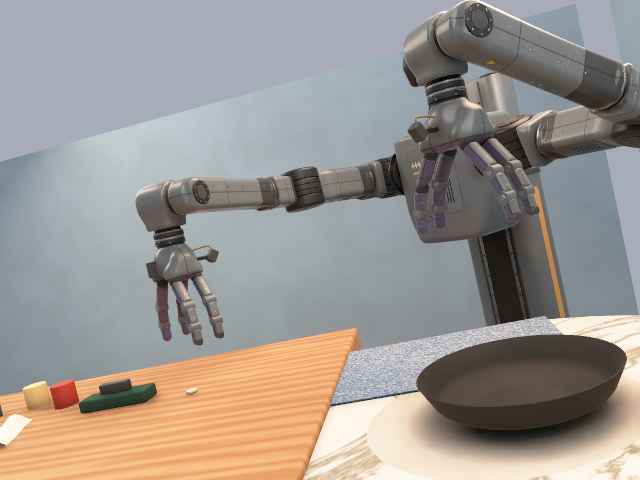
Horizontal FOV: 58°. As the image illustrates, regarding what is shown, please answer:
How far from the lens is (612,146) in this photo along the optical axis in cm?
109.7

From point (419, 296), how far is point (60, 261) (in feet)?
6.395

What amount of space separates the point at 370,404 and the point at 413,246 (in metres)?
2.010

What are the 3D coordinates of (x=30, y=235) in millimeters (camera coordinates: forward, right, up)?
(3172, -1597, 25)

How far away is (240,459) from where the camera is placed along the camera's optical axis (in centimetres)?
76.6

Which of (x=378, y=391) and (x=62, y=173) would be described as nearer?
(x=378, y=391)

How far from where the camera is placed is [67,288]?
316.5 centimetres

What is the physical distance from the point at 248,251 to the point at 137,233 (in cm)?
61.7

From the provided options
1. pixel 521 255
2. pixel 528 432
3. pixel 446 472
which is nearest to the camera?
pixel 446 472

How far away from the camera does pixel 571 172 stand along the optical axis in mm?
2700

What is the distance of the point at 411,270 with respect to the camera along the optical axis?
2.859 m

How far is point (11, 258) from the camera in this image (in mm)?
3203

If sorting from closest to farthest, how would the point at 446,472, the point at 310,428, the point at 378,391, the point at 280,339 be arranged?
the point at 446,472 < the point at 310,428 < the point at 378,391 < the point at 280,339

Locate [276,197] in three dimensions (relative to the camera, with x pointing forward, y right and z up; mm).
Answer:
(1354, -102, 100)

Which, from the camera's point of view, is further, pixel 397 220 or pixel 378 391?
pixel 397 220

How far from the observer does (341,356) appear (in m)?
1.166

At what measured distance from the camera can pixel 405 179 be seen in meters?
1.595

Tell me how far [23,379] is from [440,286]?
93.74 inches

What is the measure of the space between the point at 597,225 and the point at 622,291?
0.334m

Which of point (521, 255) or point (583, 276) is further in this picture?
point (583, 276)

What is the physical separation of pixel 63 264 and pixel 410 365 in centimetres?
265.0

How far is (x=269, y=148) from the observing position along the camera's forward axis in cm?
291.7

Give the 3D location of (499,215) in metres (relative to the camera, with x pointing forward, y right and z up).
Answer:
(1.445, 0.451, 0.062)
